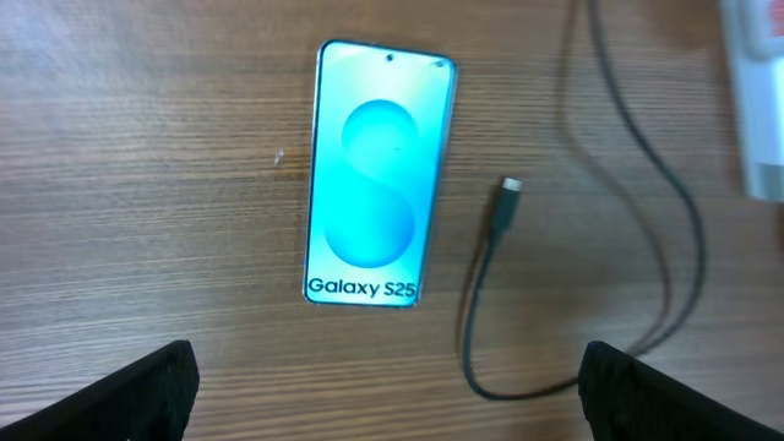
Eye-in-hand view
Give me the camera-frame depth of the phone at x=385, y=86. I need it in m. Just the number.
0.204

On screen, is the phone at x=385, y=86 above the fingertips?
yes

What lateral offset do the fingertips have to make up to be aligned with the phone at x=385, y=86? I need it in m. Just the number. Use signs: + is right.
-0.003

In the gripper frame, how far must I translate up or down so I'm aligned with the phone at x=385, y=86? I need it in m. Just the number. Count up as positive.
0.045

